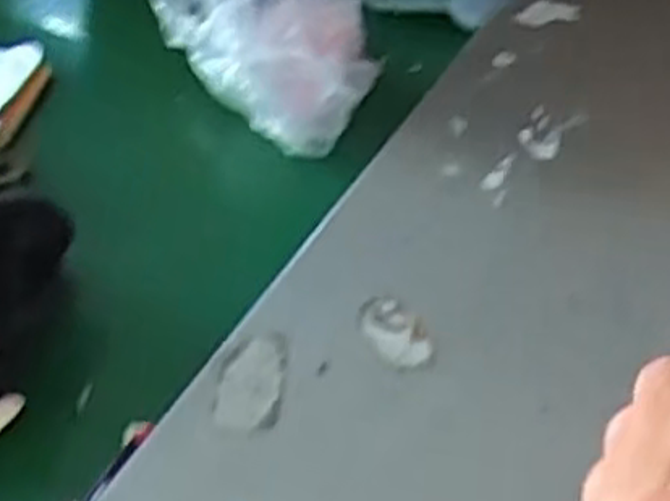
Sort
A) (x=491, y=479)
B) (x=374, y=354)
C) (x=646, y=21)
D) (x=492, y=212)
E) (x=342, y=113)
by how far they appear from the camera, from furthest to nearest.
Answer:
(x=646, y=21), (x=342, y=113), (x=492, y=212), (x=374, y=354), (x=491, y=479)

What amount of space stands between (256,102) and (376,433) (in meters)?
0.212

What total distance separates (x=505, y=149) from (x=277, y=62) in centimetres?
12.4

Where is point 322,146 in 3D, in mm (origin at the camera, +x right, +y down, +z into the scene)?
(-6, -53, 535)

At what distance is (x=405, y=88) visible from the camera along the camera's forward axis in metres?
0.625

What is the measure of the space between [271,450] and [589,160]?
21.5cm

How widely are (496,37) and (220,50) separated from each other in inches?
5.82

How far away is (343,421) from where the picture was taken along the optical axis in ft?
1.326

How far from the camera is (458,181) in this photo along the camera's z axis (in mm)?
494

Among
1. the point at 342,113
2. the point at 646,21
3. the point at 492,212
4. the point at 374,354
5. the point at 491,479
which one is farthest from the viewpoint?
the point at 646,21

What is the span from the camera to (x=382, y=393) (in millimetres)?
411

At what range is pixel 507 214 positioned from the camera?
468mm

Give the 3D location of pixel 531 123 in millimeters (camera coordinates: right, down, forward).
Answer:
(97, -63, 519)

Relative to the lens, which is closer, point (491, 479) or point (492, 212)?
point (491, 479)

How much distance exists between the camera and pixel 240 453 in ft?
1.298

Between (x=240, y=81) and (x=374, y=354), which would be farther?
(x=240, y=81)

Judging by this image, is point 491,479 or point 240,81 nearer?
point 491,479

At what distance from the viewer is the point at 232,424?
0.404 m

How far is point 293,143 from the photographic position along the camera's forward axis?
21.38 inches

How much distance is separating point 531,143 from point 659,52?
9.86 inches

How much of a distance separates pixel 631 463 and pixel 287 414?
20.9 cm

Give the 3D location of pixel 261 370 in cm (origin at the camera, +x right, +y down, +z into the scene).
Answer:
(-3.0, 4.9, 42.5)

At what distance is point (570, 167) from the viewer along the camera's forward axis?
0.496 meters
